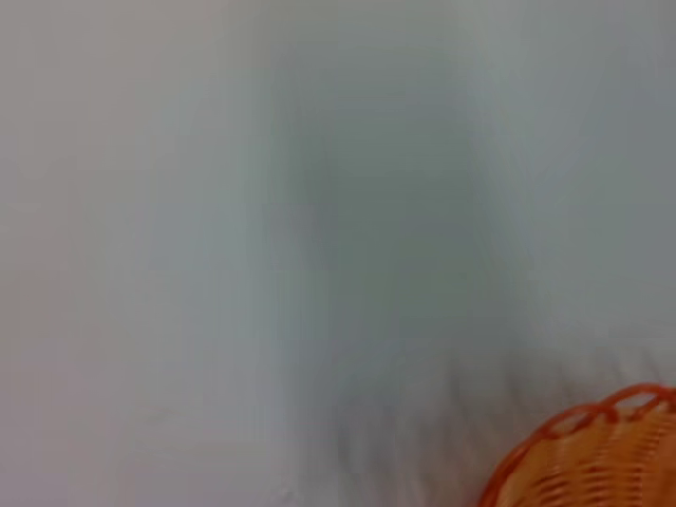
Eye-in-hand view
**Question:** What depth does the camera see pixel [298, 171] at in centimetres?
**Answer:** 26.9 cm

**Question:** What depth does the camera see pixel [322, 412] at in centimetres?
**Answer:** 24.0 cm

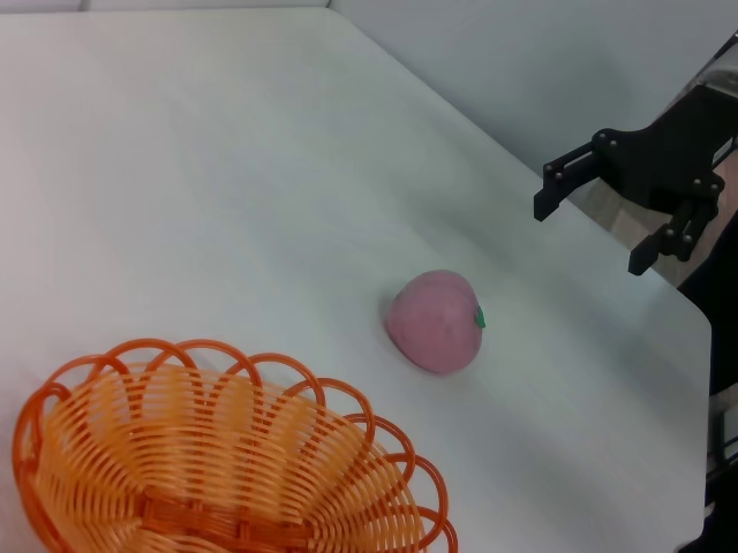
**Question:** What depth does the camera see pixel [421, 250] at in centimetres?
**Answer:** 56.9 cm

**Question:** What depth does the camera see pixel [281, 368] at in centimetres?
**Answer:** 38.9 cm

